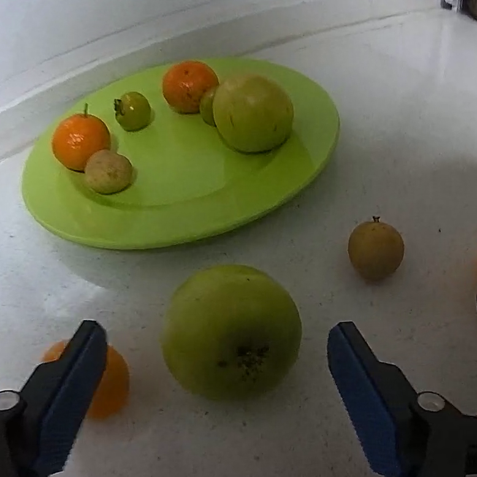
Suppose you skip the small orange at x=188, y=82 except when it is farther from the camera than the large green apple at x=232, y=333. Do you skip the small orange at x=188, y=82? no
A robot must reject the incorrect claim about distance to the camera. Which does it reject: the small orange at x=188, y=82 is nearer or the large green apple at x=232, y=333 is nearer? the small orange is nearer
